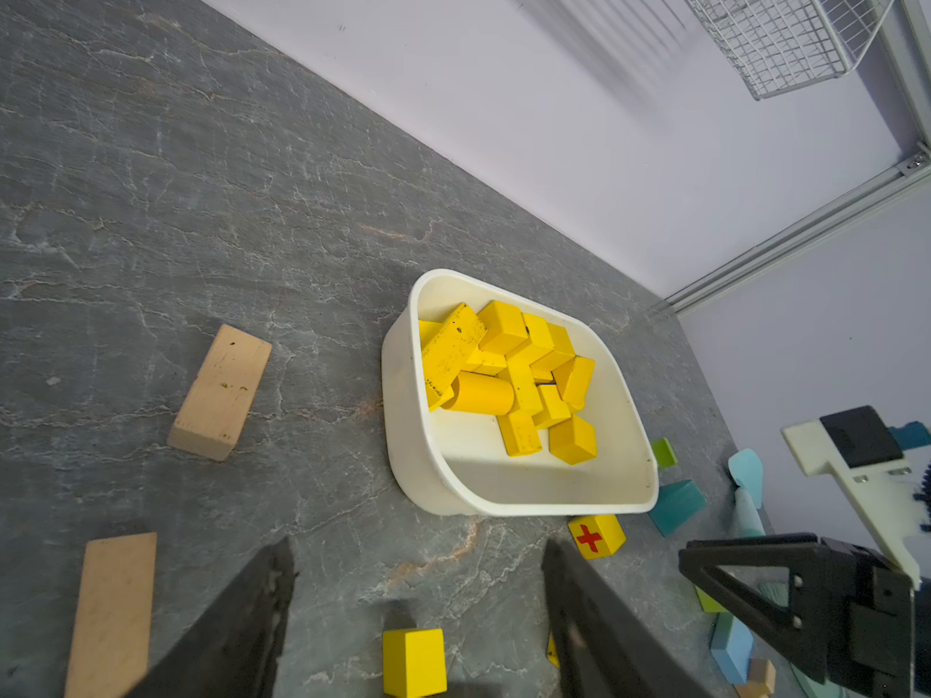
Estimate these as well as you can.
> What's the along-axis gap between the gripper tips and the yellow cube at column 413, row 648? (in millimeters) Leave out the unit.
51
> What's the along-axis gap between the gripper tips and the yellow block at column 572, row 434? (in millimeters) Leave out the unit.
216
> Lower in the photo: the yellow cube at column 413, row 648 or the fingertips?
the yellow cube at column 413, row 648
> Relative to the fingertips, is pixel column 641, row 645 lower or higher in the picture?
lower
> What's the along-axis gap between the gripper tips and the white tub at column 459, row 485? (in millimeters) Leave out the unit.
93
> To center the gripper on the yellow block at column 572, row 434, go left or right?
right
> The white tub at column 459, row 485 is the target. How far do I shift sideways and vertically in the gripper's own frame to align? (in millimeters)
27 to the right, 71 down
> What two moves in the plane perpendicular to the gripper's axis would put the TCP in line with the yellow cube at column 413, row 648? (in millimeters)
2 to the right, 133 down
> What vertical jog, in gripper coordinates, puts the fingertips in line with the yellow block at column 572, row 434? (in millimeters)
138 down
